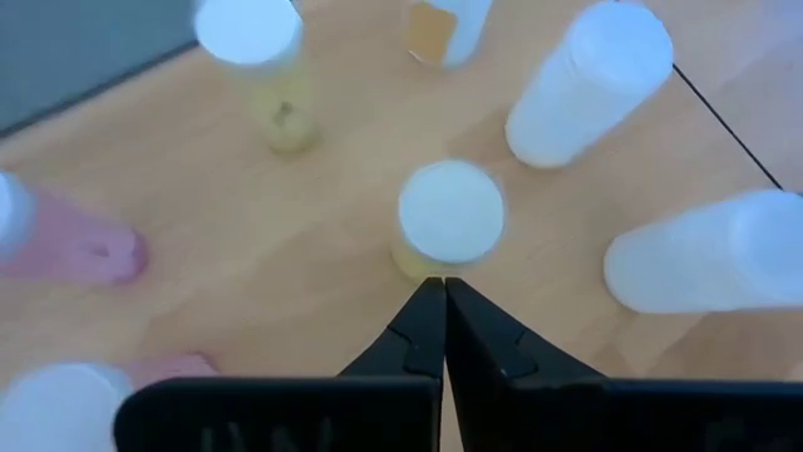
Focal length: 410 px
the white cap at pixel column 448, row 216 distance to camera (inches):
3.9
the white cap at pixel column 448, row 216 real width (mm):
27
